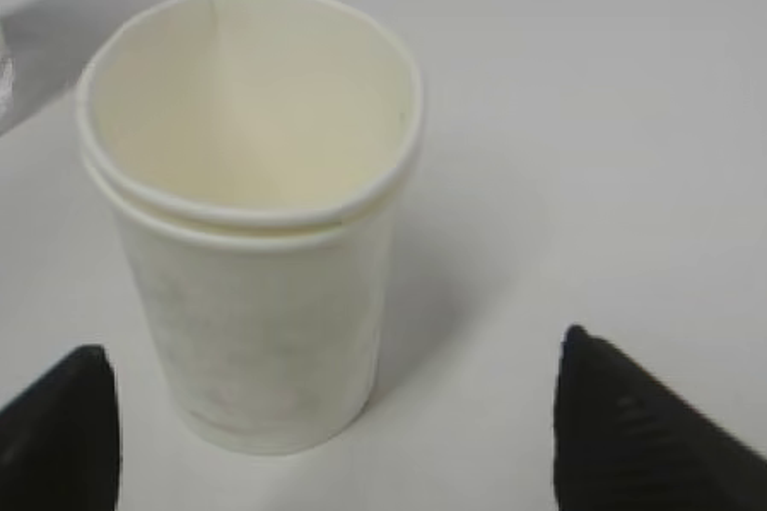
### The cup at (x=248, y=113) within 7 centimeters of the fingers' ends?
No.

